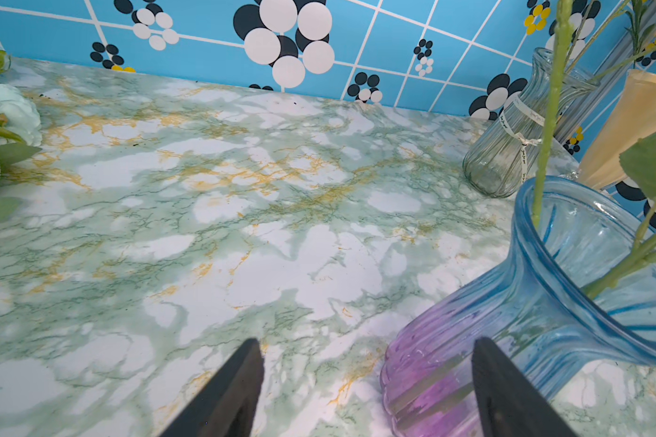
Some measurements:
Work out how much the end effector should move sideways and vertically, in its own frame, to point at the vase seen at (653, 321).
right 14.9 cm; down 4.8 cm
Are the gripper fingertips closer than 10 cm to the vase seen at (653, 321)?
no
